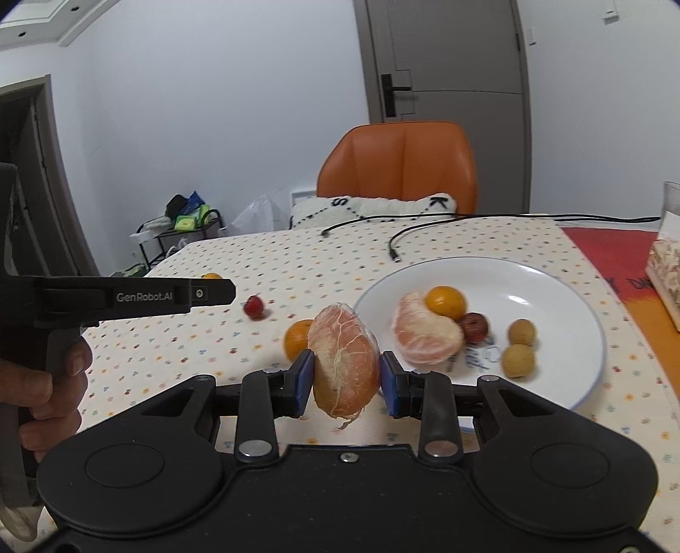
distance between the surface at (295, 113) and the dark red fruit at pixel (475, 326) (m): 1.67
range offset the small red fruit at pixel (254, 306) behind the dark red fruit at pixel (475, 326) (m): 0.09
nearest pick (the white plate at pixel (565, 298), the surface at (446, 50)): white plate at pixel (565, 298)
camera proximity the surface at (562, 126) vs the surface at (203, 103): surface at (562, 126)
